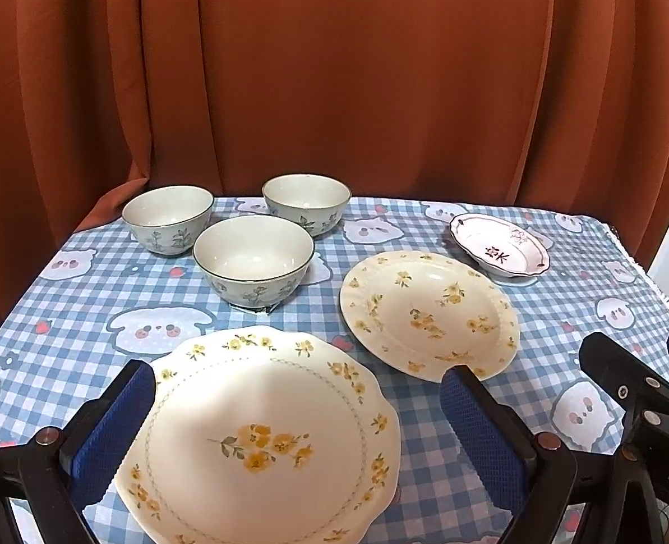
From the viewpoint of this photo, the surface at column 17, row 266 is 49.4 centimeters away.
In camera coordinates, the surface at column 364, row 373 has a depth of 27.9 centimeters.
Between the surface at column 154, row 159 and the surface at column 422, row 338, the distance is 49.8 centimeters.
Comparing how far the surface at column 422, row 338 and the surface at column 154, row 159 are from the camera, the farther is the surface at column 154, row 159.
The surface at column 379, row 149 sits 58.2 centimeters from the camera.
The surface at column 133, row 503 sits 16.1 centimeters from the camera.
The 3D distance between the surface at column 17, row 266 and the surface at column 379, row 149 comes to 77.3 centimeters.
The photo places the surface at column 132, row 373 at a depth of 8.9 centimeters.
